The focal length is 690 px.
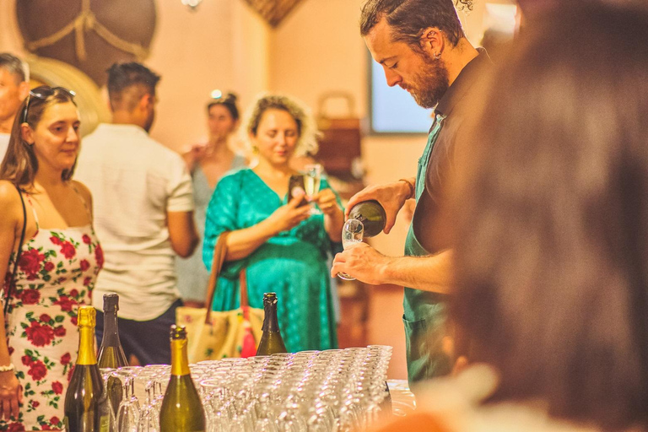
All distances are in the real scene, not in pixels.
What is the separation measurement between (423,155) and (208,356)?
129 cm

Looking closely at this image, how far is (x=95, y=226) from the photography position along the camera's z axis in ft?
10.0

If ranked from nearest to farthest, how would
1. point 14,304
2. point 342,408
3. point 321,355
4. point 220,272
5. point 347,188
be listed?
point 342,408 → point 321,355 → point 14,304 → point 220,272 → point 347,188

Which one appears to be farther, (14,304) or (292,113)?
(292,113)

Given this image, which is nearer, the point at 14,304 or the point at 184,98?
the point at 14,304

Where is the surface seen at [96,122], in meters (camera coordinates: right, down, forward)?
(-1.39, -0.57, 4.26)

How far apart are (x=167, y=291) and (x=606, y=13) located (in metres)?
2.67

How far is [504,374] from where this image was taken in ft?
2.10

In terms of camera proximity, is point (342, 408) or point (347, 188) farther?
point (347, 188)

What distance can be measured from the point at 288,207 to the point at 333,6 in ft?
21.3

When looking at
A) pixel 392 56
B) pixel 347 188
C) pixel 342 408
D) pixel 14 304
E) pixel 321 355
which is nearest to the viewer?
pixel 342 408

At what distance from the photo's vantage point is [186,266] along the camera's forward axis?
156 inches

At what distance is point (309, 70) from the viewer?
8.64m

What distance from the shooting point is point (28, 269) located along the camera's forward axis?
213 centimetres

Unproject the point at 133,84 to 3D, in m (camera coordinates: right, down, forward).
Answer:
(-0.84, -0.58, 3.06)

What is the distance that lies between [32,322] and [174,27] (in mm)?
2848

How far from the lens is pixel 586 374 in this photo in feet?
2.05

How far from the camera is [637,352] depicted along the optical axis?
2.06ft

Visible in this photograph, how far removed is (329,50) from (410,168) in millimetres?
1815

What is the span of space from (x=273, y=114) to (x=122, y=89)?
690 mm

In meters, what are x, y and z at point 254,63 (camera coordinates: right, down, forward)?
(-0.61, -1.34, 6.12)

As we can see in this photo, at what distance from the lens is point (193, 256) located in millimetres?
3957

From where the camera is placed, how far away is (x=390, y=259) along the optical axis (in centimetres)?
155
